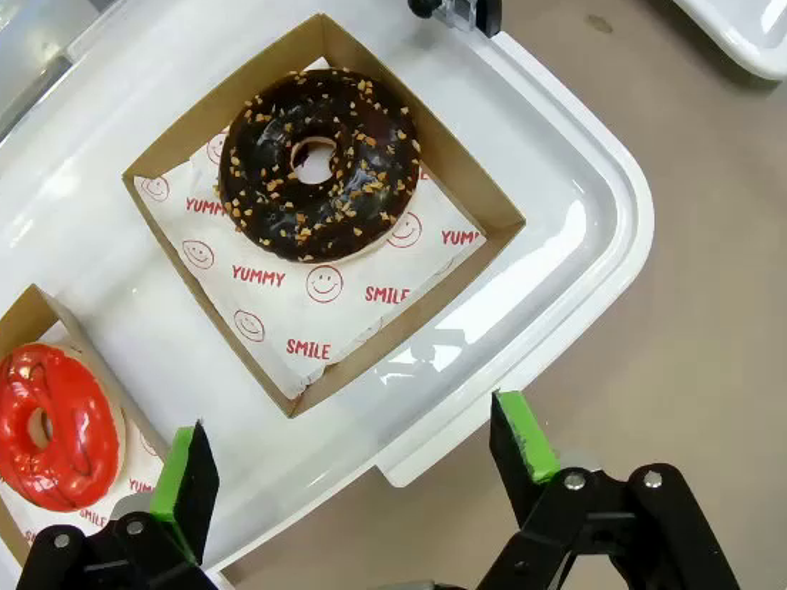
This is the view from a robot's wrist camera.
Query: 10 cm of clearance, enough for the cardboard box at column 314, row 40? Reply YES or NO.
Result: NO.
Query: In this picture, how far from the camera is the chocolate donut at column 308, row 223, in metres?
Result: 0.213
